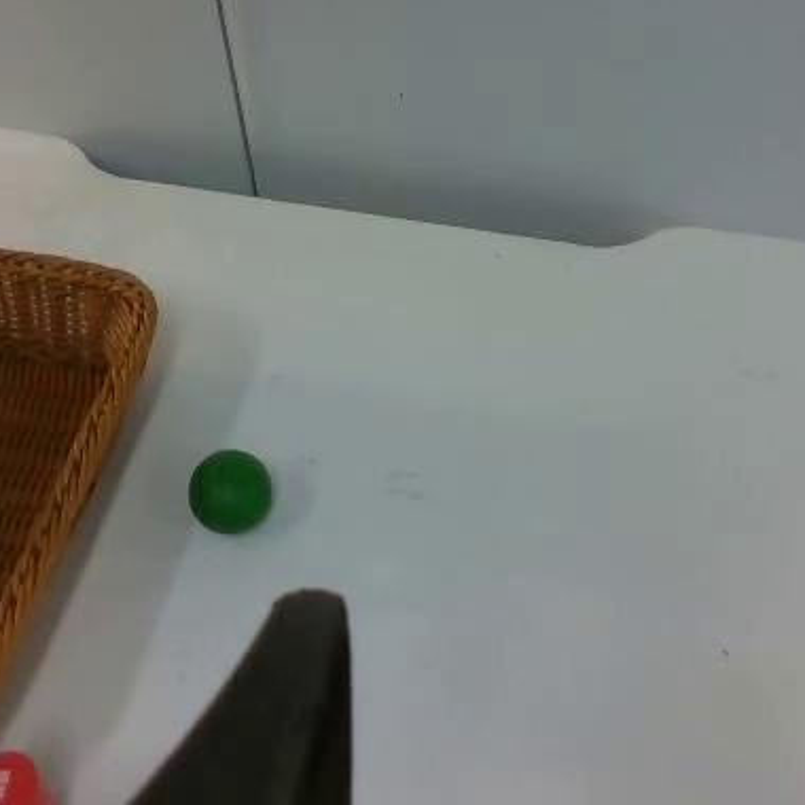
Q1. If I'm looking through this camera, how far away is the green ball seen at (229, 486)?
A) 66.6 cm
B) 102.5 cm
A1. A

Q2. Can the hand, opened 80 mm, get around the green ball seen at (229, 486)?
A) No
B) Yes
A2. B

